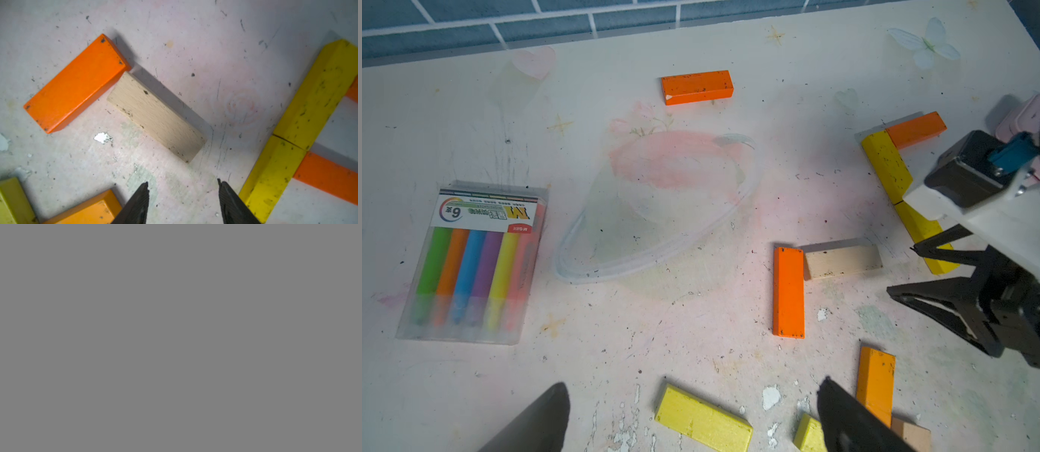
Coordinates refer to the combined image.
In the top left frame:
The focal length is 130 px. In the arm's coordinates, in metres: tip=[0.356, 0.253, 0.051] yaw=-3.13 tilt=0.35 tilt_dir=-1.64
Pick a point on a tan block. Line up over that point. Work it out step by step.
Tan block: at (156, 116)
Spot straight below the gripper: (179, 164)
Error right in the picture ≈ -0.020 m
Error up in the picture ≈ 0.048 m
Picture right, in the arm's axes = (cos(yaw), sin(yaw)) = (cos(-3.13), sin(-3.13)) = (-1.000, -0.012)
Picture up, in the arm's axes = (-sin(yaw), cos(yaw)) = (0.012, -1.000)
Move = error right · picture right + error up · picture up = -0.020 · (-1.000, -0.012) + 0.048 · (0.012, -1.000) = (0.021, -0.048) m
Target = tip + move = (0.356, 0.253) + (0.021, -0.048) = (0.377, 0.205) m
Distance to move = √(0.021² + (-0.048)²) = 0.052 m
Lined up before moving (within 0.02 m)? 0.052 ≥ 0.02, so no
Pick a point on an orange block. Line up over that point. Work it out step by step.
Orange block: at (75, 83)
Spot straight below the gripper: (179, 164)
Error right in the picture ≈ -0.087 m
Error up in the picture ≈ 0.074 m
Picture right, in the arm's axes = (cos(yaw), sin(yaw)) = (cos(-3.13), sin(-3.13)) = (-1.000, -0.012)
Picture up, in the arm's axes = (-sin(yaw), cos(yaw)) = (0.012, -1.000)
Move = error right · picture right + error up · picture up = -0.087 · (-1.000, -0.012) + 0.074 · (0.012, -1.000) = (0.088, -0.073) m
Target = tip + move = (0.356, 0.253) + (0.088, -0.073) = (0.444, 0.180) m
Distance to move = √(0.088² + (-0.073)²) = 0.114 m
Lined up before moving (within 0.02 m)? 0.114 ≥ 0.02, so no
